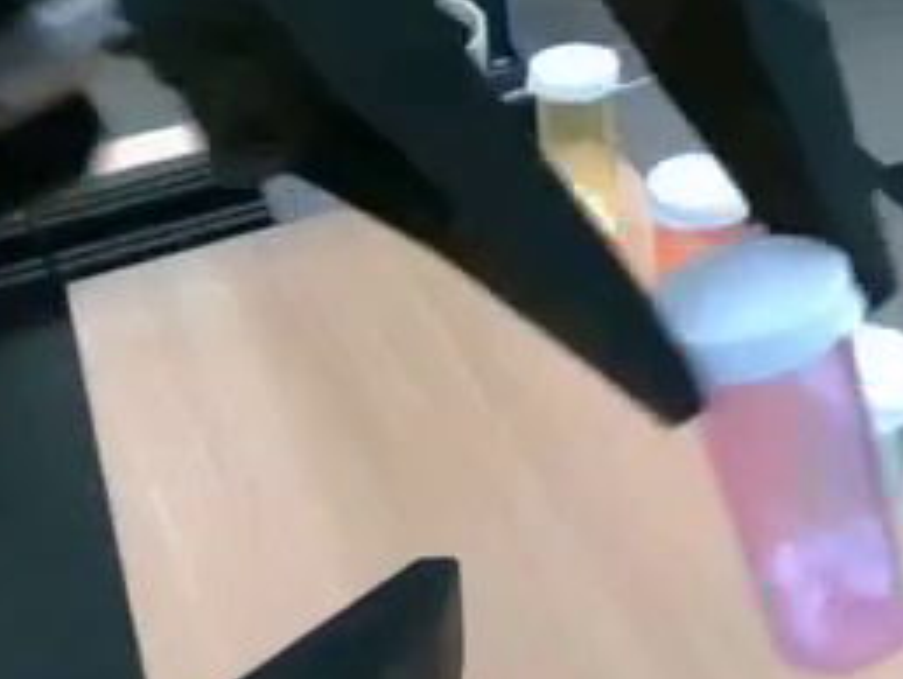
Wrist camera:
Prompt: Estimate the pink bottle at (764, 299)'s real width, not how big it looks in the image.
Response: 0.9 in

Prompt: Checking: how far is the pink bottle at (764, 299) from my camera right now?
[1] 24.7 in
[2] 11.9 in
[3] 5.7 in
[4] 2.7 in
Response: 3

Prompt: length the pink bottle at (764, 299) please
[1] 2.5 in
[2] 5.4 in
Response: 1

